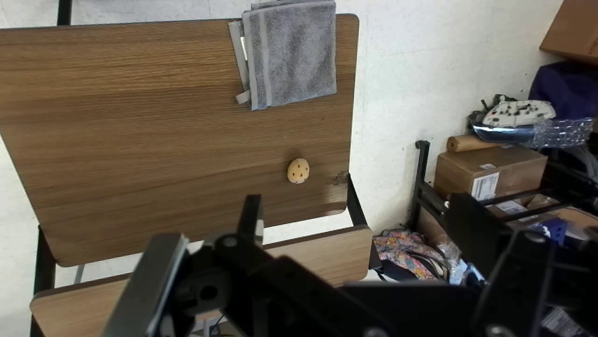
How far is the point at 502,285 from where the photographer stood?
86mm

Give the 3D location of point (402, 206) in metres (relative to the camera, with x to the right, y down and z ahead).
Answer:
(0.514, 0.183, 1.704)

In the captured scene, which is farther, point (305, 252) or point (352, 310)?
point (305, 252)

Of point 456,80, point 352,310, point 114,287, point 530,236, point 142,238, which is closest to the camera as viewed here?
point 352,310

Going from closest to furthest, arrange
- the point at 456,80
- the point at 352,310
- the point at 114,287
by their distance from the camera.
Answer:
the point at 352,310, the point at 114,287, the point at 456,80

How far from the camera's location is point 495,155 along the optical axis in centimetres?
157.2

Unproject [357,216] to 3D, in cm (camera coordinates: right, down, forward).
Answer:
(12.9, 10.3, 75.5)

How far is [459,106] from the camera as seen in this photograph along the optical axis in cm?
153.8

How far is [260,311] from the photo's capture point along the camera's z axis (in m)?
0.097

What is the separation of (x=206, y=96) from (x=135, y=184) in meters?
0.222

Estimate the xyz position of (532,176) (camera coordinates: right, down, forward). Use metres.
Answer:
(1.076, 0.034, 1.577)

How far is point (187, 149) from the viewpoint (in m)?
0.653

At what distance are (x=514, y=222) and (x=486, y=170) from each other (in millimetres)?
238

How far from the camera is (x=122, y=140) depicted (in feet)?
2.008

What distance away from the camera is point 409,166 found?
160.6 cm

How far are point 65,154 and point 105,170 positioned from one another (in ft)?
0.217

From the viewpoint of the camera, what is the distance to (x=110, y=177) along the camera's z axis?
63.7cm

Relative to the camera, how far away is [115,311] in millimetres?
83

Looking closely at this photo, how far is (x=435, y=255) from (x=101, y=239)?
1306 mm

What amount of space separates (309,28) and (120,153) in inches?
16.00

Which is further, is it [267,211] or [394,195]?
[394,195]

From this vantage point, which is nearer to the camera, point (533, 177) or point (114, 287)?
point (114, 287)

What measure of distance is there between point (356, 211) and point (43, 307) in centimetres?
59.6
